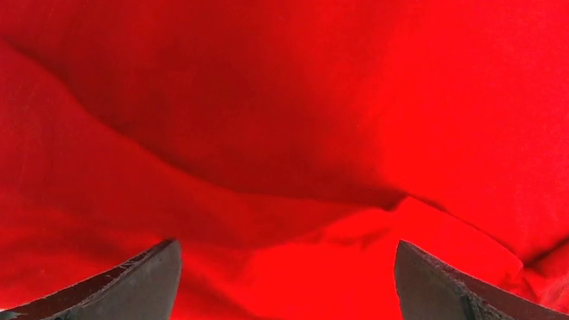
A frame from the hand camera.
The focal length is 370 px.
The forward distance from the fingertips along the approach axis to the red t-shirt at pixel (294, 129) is 2.0 in.
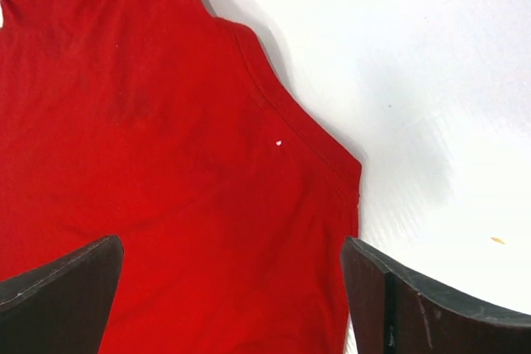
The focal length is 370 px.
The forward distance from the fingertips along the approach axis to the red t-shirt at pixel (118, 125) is 6.8 in.
